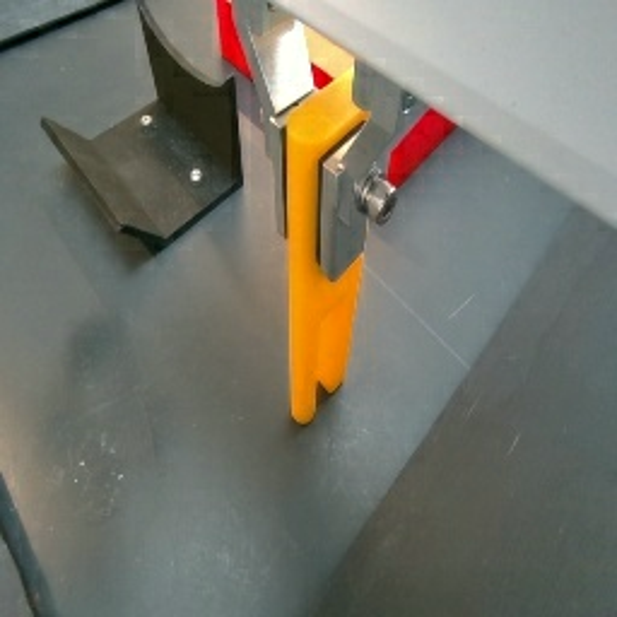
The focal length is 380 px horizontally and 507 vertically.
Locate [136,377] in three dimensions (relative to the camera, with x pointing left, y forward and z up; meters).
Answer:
(0.107, 0.243, -0.034)

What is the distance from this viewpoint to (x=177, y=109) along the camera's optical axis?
1.106 ft

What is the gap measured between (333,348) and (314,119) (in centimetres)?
11.2

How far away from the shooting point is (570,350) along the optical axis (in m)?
0.207

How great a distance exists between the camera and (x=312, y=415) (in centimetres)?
23.2

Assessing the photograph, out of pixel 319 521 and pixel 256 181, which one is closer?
pixel 319 521

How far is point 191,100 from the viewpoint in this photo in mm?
310

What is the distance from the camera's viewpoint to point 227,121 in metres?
0.283

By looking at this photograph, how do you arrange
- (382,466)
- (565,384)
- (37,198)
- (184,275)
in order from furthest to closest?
(37,198) → (184,275) → (382,466) → (565,384)

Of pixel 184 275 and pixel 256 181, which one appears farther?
pixel 256 181

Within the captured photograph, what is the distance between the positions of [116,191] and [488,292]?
28.8 centimetres

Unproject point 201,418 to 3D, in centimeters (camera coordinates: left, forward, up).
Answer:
(6.2, 23.3, -5.1)

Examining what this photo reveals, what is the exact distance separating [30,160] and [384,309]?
1.045 feet

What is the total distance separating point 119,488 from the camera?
21.4 cm

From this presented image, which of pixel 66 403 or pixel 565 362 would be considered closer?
pixel 565 362

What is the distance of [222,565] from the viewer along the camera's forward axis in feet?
0.652

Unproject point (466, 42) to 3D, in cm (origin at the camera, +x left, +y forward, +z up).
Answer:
(-2.9, 6.6, 3.5)

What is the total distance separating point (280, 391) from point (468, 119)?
0.190 metres

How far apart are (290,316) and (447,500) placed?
103mm

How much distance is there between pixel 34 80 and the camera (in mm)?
376

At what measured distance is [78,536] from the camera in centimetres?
20.2

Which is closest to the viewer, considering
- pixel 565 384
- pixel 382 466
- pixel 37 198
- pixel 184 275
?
pixel 565 384

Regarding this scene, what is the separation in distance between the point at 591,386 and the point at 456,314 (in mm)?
99
